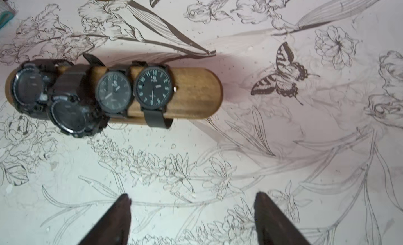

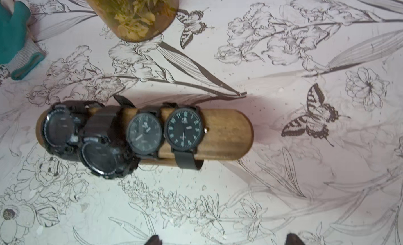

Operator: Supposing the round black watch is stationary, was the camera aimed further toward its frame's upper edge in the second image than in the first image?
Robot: yes
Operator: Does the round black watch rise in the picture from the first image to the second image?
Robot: no
